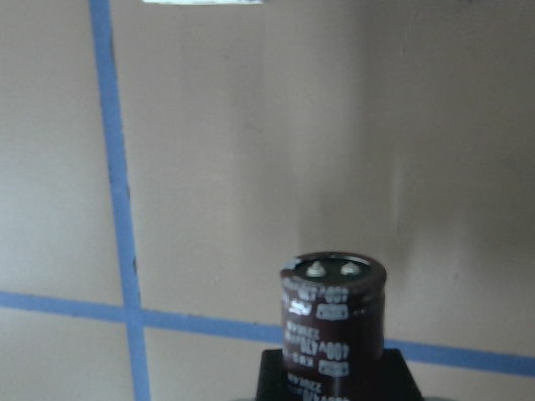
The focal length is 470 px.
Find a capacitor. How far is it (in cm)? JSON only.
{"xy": [332, 289], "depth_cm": 11.9}
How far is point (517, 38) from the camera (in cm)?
15.8
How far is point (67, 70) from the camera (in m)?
0.195
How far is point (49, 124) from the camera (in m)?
0.203
